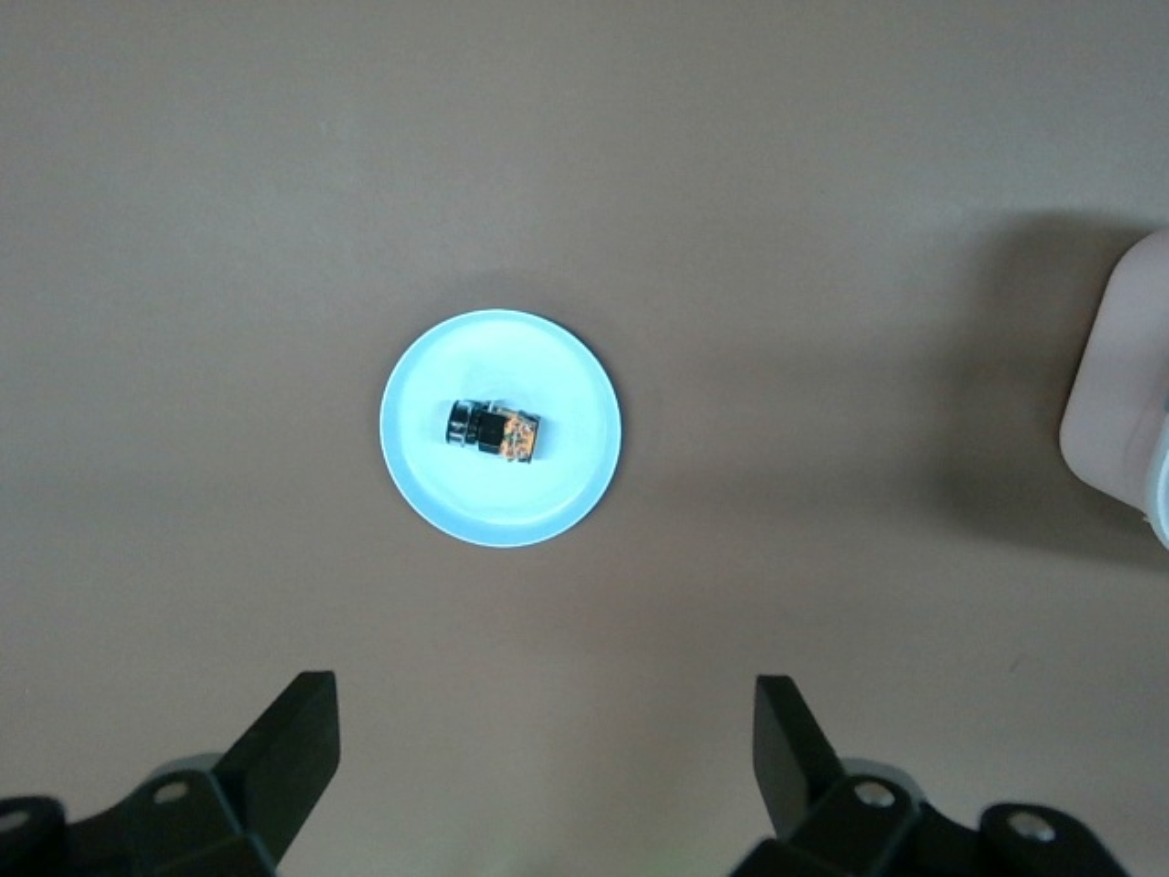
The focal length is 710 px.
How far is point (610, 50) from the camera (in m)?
0.500
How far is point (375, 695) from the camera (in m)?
0.618
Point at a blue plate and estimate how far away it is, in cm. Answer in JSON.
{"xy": [508, 357], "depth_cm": 54.7}
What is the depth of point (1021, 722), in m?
0.605
